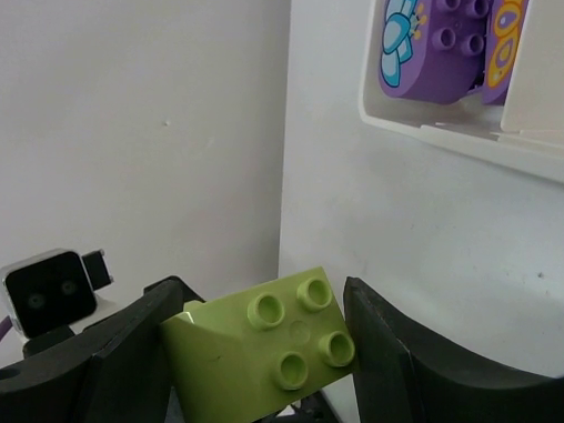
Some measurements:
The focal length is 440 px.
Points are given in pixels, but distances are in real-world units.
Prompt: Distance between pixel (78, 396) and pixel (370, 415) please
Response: 6.6 cm

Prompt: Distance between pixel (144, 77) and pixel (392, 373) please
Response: 62.3 cm

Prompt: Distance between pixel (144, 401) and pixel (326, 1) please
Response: 45.8 cm

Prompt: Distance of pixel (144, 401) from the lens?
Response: 9.9 cm

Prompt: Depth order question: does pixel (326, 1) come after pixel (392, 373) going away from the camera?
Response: yes

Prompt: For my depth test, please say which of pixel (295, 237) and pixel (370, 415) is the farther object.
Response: pixel (295, 237)

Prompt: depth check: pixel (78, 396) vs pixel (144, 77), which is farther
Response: pixel (144, 77)

